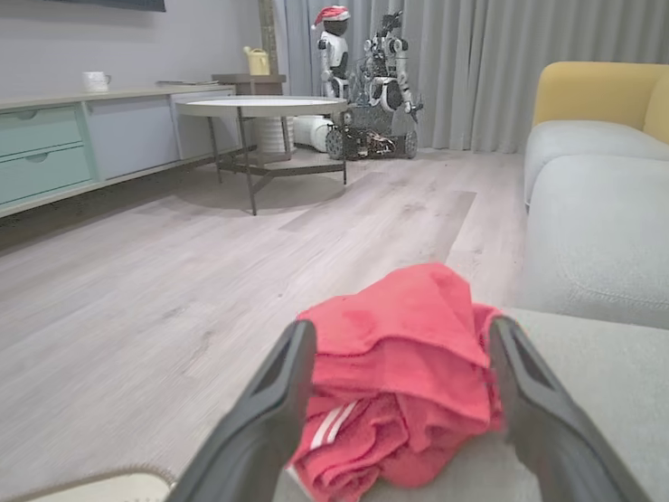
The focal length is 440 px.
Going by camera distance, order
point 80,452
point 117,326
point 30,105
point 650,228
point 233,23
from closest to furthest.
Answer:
point 650,228 < point 80,452 < point 117,326 < point 30,105 < point 233,23

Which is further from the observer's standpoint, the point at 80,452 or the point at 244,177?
the point at 244,177

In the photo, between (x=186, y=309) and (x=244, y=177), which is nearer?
(x=186, y=309)

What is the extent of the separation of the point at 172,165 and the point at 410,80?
220.7 cm

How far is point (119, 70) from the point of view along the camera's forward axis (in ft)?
8.303

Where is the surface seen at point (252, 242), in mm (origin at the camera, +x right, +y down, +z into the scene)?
(-307, -28, 1774)

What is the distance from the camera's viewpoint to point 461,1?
11.263ft

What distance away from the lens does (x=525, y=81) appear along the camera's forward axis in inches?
134.61

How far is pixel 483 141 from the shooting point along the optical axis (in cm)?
369.2

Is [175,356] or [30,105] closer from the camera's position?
[175,356]

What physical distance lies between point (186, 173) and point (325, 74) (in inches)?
55.55

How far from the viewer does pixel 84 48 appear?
92.24 inches

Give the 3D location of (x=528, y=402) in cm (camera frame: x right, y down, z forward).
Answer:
(3.4, 2.7, 7.2)

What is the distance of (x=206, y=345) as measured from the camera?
3.704 feet

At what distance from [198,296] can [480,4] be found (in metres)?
3.219

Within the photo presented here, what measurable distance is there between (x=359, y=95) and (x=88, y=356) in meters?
2.980

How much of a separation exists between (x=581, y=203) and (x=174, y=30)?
272.3 centimetres

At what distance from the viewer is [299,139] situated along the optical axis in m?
3.784

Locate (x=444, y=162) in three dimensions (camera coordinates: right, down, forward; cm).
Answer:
(80.6, -64.9, 322.0)

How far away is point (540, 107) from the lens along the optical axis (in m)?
2.743

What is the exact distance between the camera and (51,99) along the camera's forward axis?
1815 mm

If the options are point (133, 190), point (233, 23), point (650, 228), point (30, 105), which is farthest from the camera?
point (233, 23)

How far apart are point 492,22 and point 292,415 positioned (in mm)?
3948
